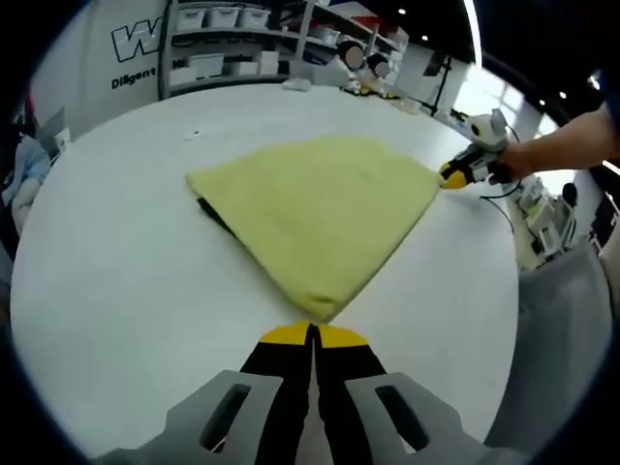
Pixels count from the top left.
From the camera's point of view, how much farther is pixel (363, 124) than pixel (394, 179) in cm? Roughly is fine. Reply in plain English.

Along the optical axis, pixel (363, 124) is offset behind pixel (394, 179) by 22 cm.

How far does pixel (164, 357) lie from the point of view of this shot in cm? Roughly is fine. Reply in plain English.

From the look of it, pixel (164, 357) is 9 cm from the camera.

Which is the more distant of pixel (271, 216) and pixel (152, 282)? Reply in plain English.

Depth comparison of pixel (271, 216) and pixel (152, 282): the farther is pixel (271, 216).

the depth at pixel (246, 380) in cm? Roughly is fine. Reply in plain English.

In camera coordinates, pixel (246, 380) has a depth of 5 cm.

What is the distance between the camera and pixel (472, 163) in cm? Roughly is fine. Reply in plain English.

The photo places pixel (472, 163) at a depth of 28 cm.

